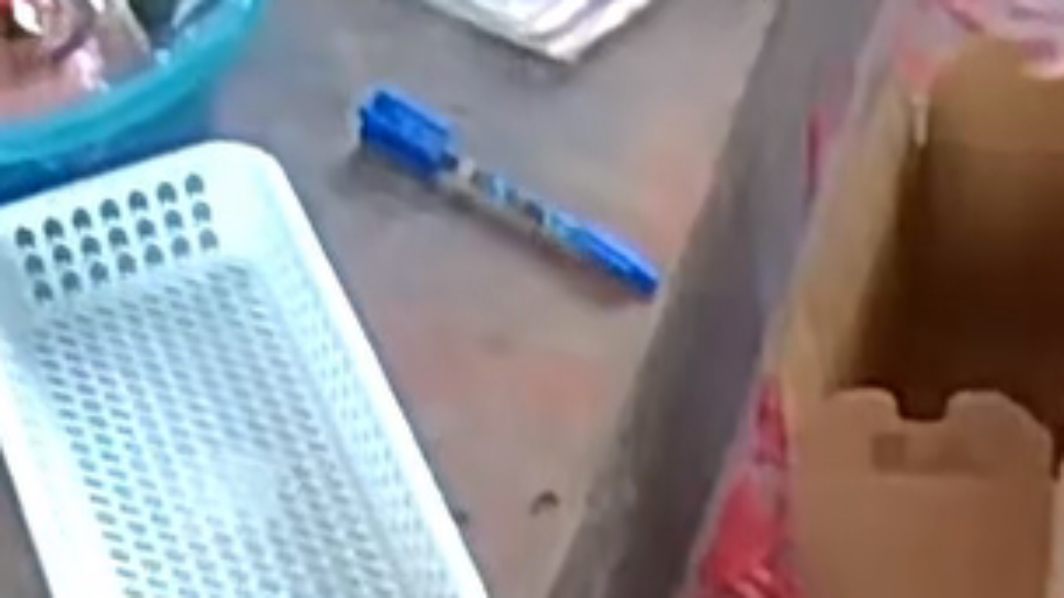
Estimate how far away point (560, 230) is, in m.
0.888
